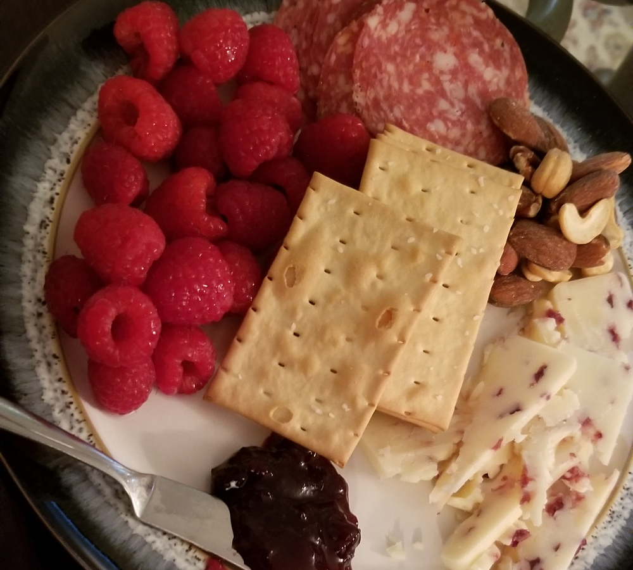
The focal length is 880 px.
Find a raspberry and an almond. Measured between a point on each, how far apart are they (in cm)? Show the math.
Raspberry: pixel (119, 242), depth ≈ 20.6 cm
Almond: pixel (587, 191), depth ≈ 24.7 cm
Offset across the image ≈ 12.3 cm
Depth offset = 24.7 − 20.6 = 4.1 cm
Total distance = √(offset across the image² + depth offset²) = √(12.3² + 4.1²) = 13.0 cm
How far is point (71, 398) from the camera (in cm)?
21.3
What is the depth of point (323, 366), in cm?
22.2
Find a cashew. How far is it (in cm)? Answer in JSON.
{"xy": [552, 173], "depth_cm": 24.6}
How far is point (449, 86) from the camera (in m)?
0.258
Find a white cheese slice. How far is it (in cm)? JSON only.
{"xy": [504, 405], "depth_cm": 23.3}
